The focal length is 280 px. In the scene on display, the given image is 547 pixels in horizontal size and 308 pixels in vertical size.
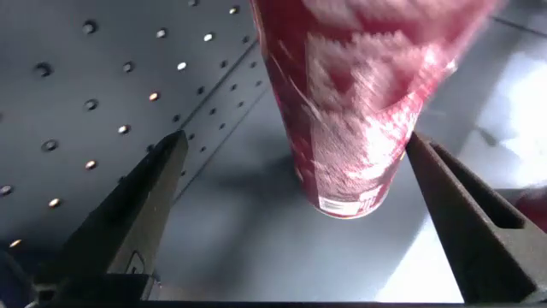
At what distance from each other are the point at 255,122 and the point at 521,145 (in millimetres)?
214

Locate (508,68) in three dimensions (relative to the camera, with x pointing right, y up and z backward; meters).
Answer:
(0.212, 0.081, -0.251)

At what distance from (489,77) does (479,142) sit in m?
0.07

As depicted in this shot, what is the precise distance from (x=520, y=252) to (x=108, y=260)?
100 millimetres

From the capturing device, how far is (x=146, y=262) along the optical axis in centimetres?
8.5

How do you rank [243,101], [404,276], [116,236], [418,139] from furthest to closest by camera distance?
[243,101] → [404,276] → [418,139] → [116,236]

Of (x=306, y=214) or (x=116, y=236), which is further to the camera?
(x=306, y=214)

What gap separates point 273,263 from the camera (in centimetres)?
20.1

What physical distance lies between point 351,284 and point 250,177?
107 millimetres

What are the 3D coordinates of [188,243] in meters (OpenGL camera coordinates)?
(-0.064, -0.064, -0.213)

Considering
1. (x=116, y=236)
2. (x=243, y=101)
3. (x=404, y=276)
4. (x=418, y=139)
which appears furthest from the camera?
(x=243, y=101)

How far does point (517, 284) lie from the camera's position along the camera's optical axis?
6.6cm

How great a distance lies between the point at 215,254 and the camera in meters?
0.21

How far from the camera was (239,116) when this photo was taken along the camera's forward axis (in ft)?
0.80

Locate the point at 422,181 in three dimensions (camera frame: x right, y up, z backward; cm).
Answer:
(5.8, -0.9, -10.9)

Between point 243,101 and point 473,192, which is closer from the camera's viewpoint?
point 473,192

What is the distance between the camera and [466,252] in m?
0.08

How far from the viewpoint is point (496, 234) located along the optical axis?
2.88 inches

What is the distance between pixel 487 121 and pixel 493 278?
20.9 cm

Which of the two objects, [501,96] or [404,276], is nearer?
[404,276]

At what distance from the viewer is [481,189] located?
0.286 feet

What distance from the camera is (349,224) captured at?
0.21 m

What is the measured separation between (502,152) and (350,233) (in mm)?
139
